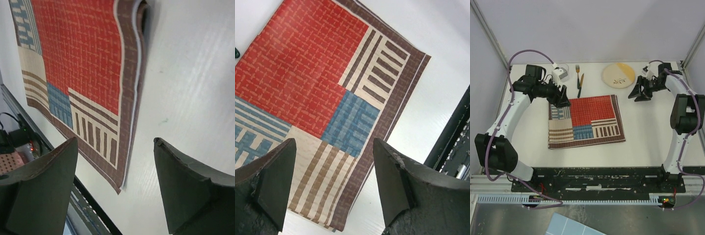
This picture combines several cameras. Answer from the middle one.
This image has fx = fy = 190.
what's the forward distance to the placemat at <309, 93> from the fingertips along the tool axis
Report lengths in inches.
7 in.
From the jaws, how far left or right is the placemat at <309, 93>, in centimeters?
Left by 3 cm.
